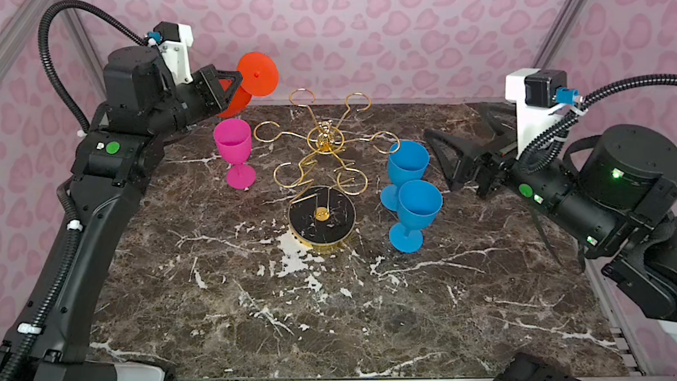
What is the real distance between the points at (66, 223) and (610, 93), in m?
0.544
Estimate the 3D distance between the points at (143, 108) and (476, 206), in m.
0.813
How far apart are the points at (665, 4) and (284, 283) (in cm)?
91.0
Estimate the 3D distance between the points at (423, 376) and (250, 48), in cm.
83.6
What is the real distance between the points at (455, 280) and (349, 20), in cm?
64.7
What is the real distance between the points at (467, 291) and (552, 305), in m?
0.167
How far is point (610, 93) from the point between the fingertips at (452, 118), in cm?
17.4
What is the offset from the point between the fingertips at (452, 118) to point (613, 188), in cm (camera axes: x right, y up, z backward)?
7.3, -6.8, 17.5
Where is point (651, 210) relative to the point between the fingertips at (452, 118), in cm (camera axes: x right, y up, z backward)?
10.1, -8.6, 18.1
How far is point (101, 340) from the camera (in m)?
0.829
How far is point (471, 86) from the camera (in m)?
1.228
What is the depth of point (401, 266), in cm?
92.0
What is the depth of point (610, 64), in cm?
92.9
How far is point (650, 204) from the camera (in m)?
0.357
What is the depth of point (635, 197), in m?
0.362
